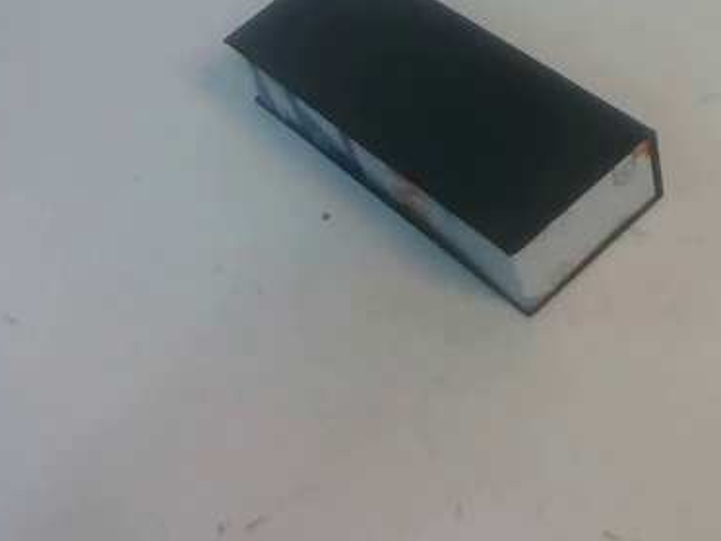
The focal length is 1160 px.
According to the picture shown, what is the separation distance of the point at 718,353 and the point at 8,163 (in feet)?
1.015

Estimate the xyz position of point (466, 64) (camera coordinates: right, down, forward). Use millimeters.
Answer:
(39, -76, 426)

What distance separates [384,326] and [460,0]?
0.165 metres

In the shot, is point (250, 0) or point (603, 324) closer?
point (603, 324)

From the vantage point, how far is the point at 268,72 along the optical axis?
1.480 feet

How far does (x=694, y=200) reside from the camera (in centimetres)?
40.8

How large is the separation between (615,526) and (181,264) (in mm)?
194

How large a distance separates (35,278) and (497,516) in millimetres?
214

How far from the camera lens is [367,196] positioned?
44.8 centimetres

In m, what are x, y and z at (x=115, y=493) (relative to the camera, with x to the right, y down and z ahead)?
(-0.083, 0.075, 0.402)

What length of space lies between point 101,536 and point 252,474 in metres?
0.053

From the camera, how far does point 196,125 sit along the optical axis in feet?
1.623

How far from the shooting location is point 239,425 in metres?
0.405

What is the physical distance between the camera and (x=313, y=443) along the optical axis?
15.49 inches

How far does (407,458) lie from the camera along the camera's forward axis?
381mm

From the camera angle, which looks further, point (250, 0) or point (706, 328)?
point (250, 0)

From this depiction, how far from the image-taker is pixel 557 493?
360mm

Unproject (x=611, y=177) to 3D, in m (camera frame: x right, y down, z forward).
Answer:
(0.083, -0.031, 0.382)

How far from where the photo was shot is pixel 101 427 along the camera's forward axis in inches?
16.49

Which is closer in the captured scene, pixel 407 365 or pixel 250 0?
pixel 407 365

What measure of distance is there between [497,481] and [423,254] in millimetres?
94
